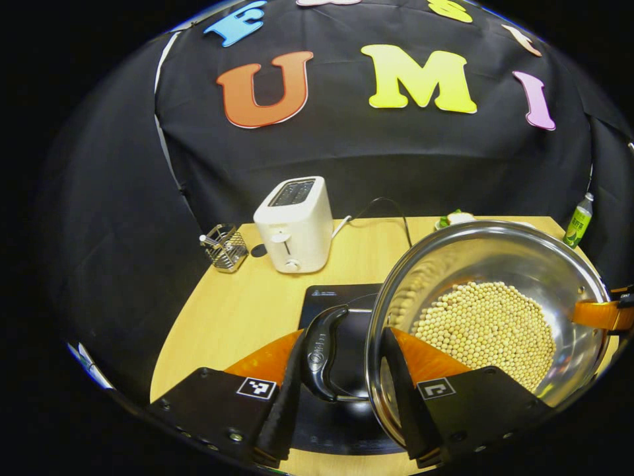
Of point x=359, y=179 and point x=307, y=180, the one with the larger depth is point x=359, y=179.
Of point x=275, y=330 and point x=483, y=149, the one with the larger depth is point x=483, y=149.
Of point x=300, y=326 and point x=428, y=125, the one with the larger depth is point x=428, y=125.
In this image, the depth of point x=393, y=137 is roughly 50.0 cm.
